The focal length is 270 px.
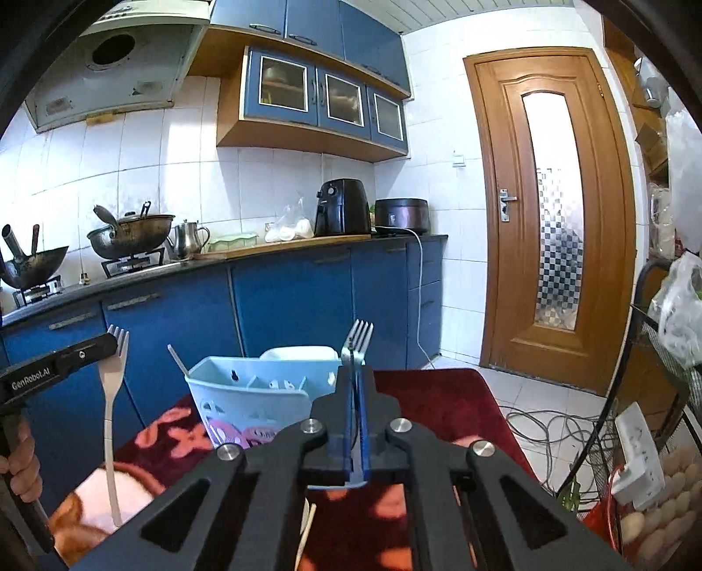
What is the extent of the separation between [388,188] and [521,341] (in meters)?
1.30

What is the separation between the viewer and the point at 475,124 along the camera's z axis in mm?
1163

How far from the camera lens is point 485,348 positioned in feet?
4.83

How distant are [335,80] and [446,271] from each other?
4.181ft

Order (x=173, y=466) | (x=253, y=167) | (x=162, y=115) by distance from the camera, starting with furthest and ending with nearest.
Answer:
(x=253, y=167) → (x=162, y=115) → (x=173, y=466)

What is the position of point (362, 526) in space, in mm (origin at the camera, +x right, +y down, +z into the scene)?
(10, 217, 198)

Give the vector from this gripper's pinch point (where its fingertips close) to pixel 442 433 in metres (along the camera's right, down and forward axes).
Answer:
(0.124, 0.142, 0.200)

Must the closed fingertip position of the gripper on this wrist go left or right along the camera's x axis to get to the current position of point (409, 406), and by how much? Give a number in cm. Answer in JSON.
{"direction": "right", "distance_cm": 9.0}

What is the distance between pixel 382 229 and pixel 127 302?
4.165 feet

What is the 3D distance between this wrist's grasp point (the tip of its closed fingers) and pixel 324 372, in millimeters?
163

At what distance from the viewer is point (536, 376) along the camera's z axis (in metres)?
1.26

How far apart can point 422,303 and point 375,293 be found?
408 millimetres

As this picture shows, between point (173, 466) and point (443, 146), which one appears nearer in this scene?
point (173, 466)

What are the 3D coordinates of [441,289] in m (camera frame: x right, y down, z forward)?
(0.550, -0.097, 1.592)

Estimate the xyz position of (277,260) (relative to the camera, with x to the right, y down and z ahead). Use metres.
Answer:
(-0.230, -0.137, 0.797)

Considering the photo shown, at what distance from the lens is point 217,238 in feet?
3.39

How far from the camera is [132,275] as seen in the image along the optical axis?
508 mm

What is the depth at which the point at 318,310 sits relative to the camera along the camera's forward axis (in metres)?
0.94

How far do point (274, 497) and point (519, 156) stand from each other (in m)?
1.58

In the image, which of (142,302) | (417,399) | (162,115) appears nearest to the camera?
(417,399)

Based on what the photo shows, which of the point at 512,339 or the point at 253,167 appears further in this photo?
the point at 512,339

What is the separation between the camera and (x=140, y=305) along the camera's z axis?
52.1 centimetres

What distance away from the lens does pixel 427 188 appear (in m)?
1.51

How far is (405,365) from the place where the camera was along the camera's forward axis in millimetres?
1423

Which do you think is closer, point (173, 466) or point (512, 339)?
point (173, 466)

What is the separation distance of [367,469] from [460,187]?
1.61 m

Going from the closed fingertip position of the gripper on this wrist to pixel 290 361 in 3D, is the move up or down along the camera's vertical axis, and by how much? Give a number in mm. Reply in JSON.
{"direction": "down", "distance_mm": 26}
